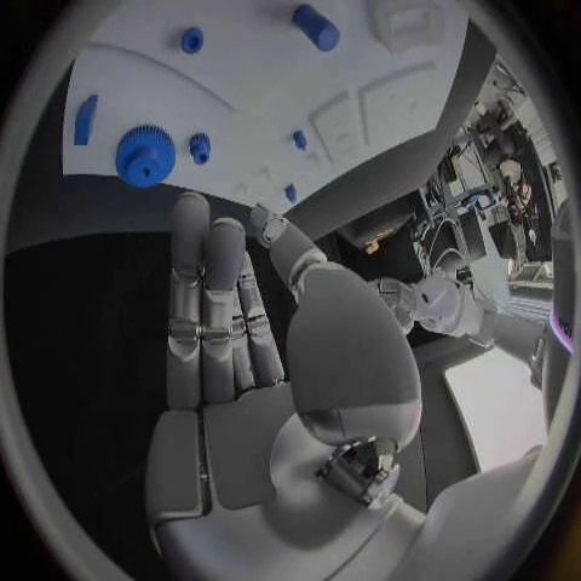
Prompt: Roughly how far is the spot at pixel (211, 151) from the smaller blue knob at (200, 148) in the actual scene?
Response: 1.3 in.

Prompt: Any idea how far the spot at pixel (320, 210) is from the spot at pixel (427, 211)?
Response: 38.7 in.

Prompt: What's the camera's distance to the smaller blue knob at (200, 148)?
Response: 4.7 in.

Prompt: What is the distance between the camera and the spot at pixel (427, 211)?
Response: 32.4 in.

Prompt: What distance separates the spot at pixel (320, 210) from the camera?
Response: 17.5 in.

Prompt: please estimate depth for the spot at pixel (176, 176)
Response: 6.0 in.

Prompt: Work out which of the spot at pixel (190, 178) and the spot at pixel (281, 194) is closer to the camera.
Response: The spot at pixel (190, 178).

